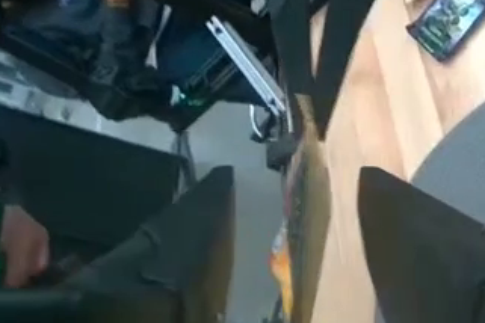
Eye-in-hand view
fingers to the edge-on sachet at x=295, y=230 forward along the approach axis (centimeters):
1.2
